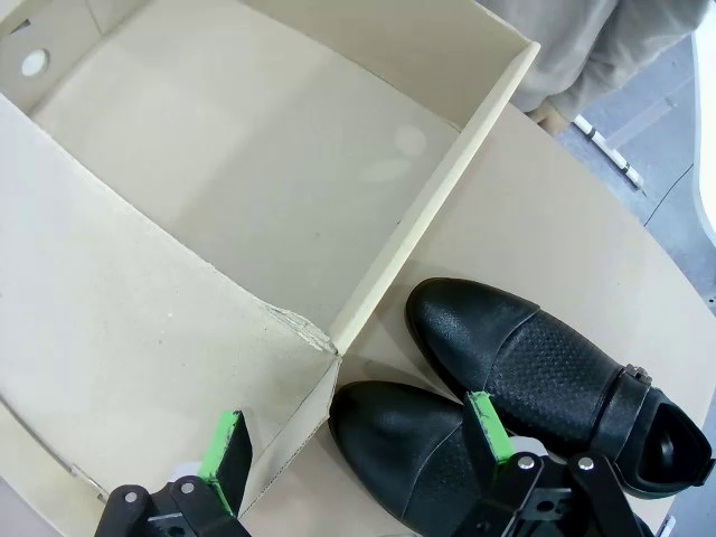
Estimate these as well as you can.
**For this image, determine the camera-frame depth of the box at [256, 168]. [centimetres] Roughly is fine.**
It's roughly 28 cm from the lens.

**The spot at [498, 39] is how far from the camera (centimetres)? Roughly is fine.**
Roughly 21 cm.

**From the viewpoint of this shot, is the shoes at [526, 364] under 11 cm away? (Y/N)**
N

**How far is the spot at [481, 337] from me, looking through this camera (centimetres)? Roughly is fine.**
24 cm from the camera.

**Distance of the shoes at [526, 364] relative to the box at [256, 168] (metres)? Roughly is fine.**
It's about 0.22 m.

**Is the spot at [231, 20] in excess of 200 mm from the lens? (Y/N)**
Y

